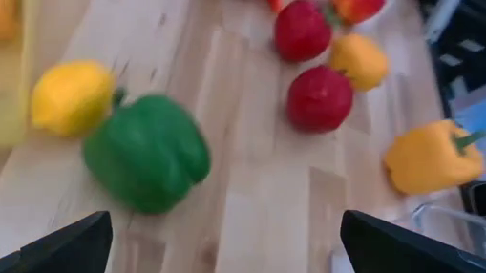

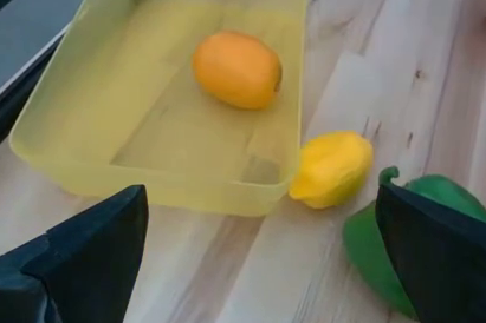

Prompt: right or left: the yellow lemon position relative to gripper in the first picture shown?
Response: Left

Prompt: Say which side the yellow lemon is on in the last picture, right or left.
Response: Right

